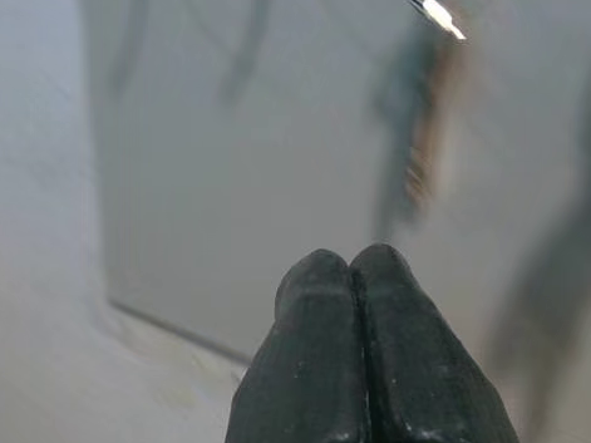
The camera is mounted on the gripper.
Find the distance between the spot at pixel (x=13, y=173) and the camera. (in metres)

0.289

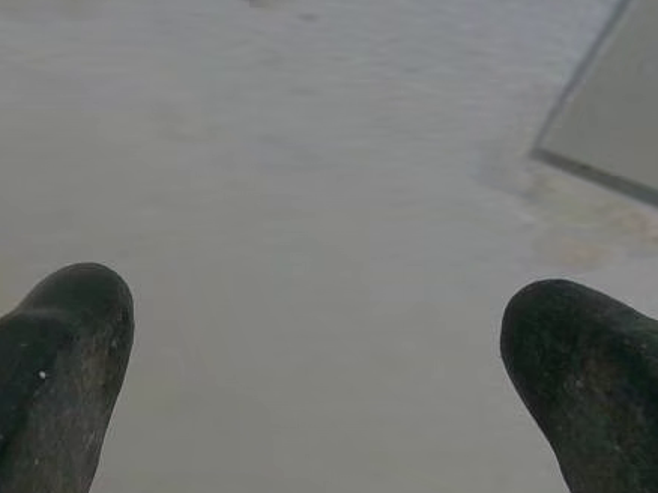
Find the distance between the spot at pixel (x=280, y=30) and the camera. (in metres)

0.278

